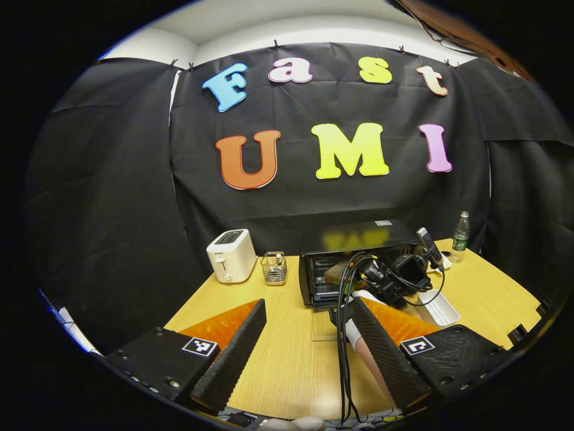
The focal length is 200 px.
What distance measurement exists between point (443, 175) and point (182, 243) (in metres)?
1.32

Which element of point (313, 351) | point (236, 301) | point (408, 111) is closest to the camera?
point (313, 351)

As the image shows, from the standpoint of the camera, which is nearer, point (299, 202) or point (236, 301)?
point (236, 301)

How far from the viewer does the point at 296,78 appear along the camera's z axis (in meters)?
0.69

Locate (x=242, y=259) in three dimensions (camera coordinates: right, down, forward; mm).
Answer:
(-150, 162, 603)

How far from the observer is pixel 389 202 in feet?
2.41

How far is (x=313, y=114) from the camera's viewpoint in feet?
2.41

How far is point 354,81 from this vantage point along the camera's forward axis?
2.167 ft

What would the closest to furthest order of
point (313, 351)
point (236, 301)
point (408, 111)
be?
1. point (313, 351)
2. point (236, 301)
3. point (408, 111)

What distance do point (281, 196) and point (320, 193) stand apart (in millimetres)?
164

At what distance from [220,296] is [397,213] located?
78.8 cm

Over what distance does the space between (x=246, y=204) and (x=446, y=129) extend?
3.495 ft

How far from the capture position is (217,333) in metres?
0.09

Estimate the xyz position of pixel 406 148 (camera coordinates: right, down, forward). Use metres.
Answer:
(0.532, -0.356, 0.691)

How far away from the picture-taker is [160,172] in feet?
2.33

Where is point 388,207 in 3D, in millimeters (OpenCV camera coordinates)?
(433, -42, 737)

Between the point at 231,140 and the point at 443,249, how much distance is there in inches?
41.77

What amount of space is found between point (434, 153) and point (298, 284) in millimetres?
876

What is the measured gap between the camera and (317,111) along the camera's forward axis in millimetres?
728

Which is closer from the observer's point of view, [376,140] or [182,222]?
[376,140]

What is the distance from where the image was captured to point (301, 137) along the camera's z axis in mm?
760

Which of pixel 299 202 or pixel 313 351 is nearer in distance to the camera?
pixel 313 351

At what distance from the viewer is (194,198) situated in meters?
0.84
